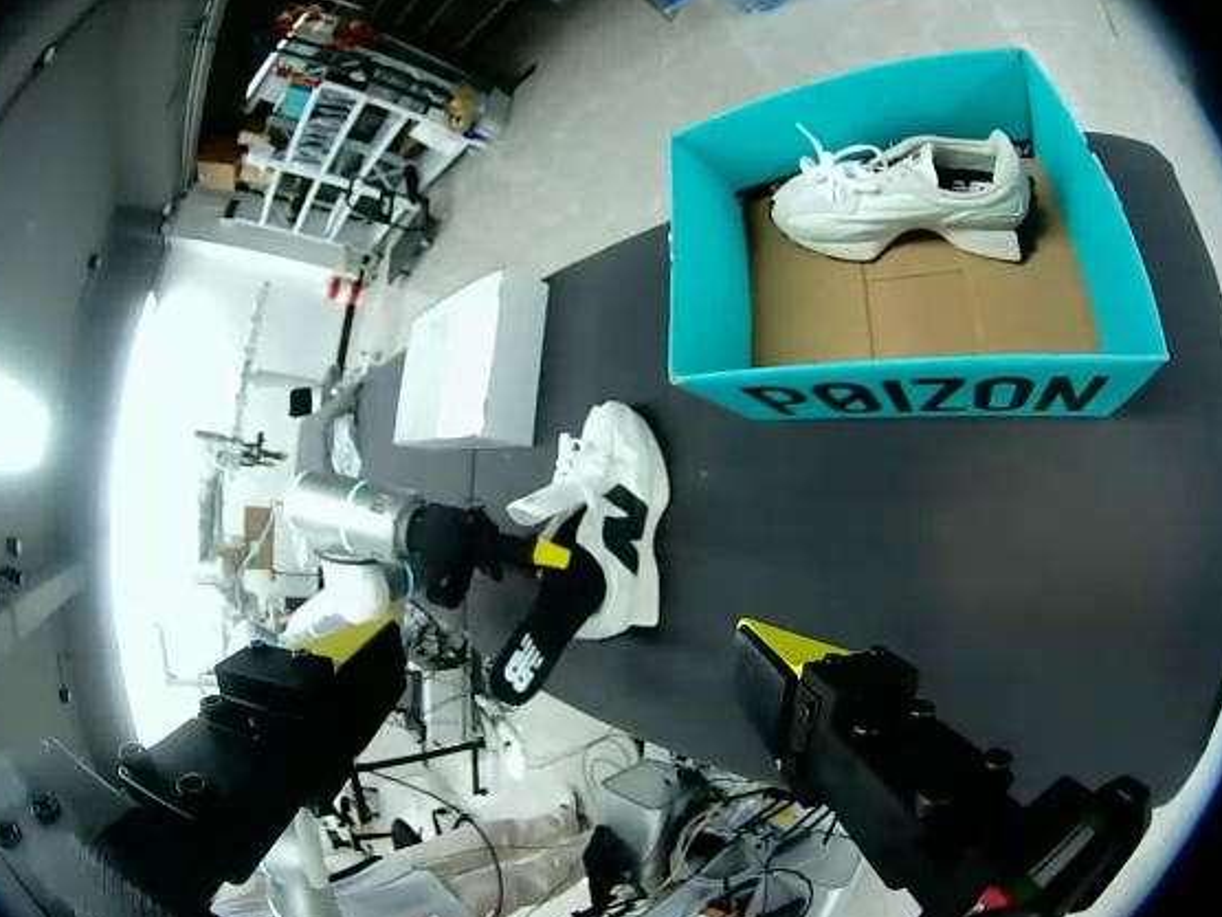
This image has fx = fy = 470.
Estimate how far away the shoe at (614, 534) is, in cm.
57.3
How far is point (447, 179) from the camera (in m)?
3.353
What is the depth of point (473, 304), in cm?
86.5
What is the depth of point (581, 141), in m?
2.064
